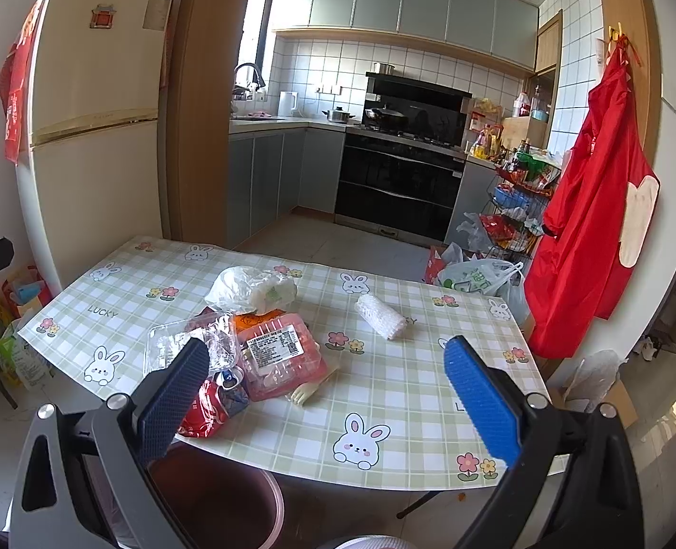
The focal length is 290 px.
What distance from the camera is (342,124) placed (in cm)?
202.1

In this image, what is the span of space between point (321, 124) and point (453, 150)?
99.6 centimetres

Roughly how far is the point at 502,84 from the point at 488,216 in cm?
143.7

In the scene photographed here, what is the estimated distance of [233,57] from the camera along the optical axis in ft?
2.92

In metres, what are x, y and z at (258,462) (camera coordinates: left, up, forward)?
(0.110, -0.269, 0.343)

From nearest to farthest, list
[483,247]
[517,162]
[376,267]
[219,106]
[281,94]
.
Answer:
1. [219,106]
2. [517,162]
3. [483,247]
4. [376,267]
5. [281,94]

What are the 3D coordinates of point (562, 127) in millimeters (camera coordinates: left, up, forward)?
(-1285, 799, 1133)

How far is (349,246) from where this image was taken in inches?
81.69

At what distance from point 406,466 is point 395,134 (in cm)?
209.3

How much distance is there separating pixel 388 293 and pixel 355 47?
8.145ft

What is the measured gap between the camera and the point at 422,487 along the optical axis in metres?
0.34

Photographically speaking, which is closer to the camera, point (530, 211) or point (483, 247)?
point (530, 211)

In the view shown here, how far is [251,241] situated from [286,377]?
1.57 m

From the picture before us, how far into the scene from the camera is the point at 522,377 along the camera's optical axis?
540mm

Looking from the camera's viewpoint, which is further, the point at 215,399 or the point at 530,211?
the point at 530,211

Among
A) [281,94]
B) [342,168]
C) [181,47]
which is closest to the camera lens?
[181,47]

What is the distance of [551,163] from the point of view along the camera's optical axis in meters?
1.14

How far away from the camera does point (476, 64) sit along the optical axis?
1.84 metres

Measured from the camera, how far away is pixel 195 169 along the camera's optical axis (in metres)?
0.98

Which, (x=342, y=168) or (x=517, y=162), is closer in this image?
(x=517, y=162)

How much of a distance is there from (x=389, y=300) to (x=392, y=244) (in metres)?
1.51

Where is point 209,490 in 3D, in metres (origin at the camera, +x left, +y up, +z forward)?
(0.277, -0.485, 0.472)

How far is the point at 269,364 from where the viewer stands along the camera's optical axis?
0.44 meters
